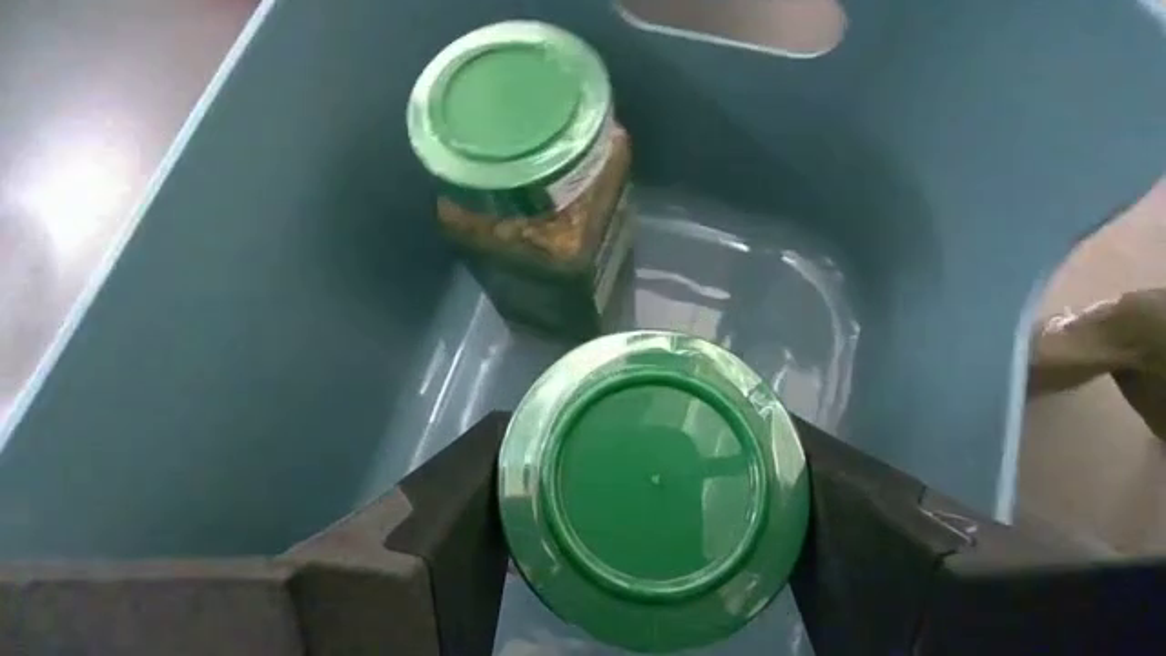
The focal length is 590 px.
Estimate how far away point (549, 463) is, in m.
0.083
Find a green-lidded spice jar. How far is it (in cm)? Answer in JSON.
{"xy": [516, 133], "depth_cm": 12.4}
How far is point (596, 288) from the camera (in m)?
0.173
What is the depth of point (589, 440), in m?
0.085
